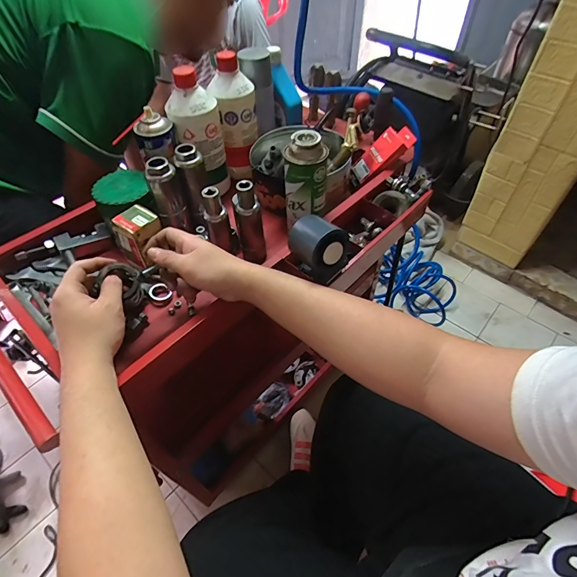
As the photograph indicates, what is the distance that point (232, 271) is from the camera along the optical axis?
443mm

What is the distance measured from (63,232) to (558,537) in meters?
0.74

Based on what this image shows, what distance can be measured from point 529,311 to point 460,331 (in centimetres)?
34.8

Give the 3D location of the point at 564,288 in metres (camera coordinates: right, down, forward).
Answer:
(1.073, 0.001, 1.403)

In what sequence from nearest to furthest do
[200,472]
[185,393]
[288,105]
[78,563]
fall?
[78,563] < [288,105] < [200,472] < [185,393]

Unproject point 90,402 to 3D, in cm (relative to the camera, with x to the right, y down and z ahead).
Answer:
(-19.3, 11.1, 35.1)

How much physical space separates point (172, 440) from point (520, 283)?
142.2 cm

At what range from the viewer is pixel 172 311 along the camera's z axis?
0.55 meters

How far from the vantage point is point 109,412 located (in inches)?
14.19

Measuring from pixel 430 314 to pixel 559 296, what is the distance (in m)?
0.53

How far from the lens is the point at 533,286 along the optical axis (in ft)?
4.72

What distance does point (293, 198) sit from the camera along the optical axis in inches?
22.54

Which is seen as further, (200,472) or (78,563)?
(200,472)

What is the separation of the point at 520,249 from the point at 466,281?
234 mm

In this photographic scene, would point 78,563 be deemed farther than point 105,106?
No

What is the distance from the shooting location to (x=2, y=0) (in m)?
0.54

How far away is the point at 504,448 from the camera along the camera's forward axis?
1.028 ft

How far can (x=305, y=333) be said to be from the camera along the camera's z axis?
434mm

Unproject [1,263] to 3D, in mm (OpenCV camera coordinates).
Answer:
(-456, -39, 573)

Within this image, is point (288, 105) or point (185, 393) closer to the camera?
point (288, 105)

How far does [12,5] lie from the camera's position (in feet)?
1.79

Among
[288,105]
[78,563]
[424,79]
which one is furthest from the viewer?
[424,79]

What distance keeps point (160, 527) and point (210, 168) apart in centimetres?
57.3
